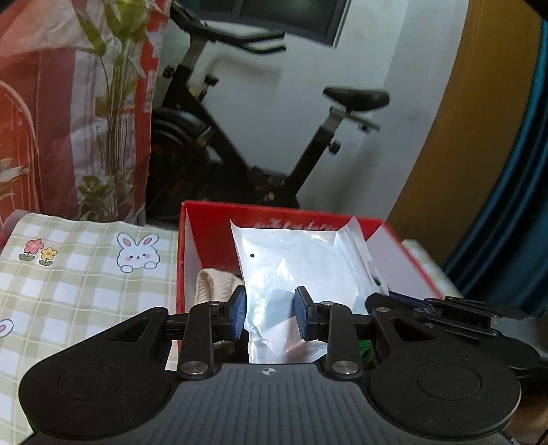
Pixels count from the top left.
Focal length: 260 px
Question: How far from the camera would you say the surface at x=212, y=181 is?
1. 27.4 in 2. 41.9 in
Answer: 2

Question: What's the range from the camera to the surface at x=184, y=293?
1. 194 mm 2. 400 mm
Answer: 1

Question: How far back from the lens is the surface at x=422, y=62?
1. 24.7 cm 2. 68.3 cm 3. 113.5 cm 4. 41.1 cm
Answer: 2

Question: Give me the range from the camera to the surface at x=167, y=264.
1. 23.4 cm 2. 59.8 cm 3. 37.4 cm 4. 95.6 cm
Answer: 3

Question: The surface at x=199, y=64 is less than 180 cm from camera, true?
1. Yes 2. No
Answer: 1

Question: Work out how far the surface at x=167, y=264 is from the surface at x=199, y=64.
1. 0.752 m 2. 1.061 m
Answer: 2

